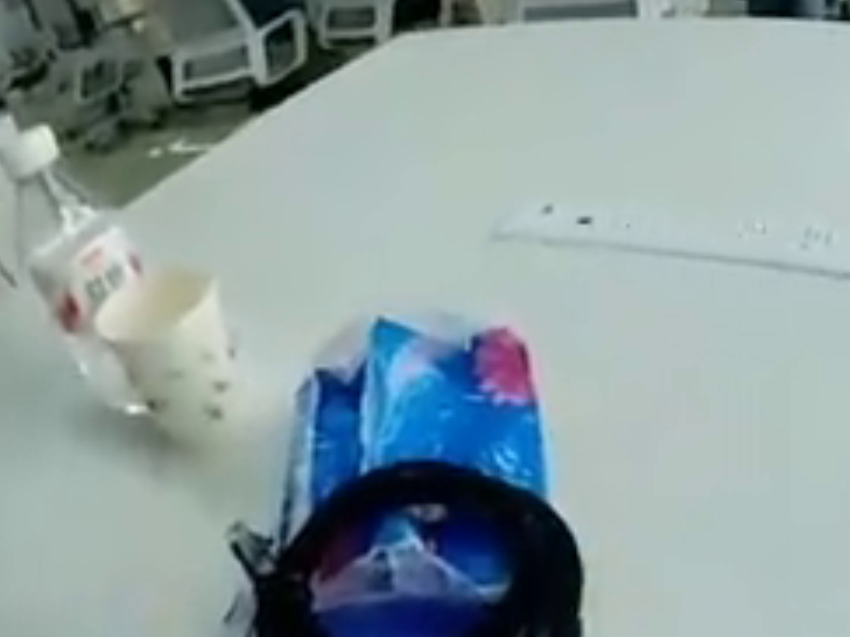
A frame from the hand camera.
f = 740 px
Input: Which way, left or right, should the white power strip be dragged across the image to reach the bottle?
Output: left
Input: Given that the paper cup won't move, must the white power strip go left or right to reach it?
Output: left
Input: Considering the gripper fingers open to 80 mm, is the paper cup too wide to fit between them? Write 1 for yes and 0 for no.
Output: 0
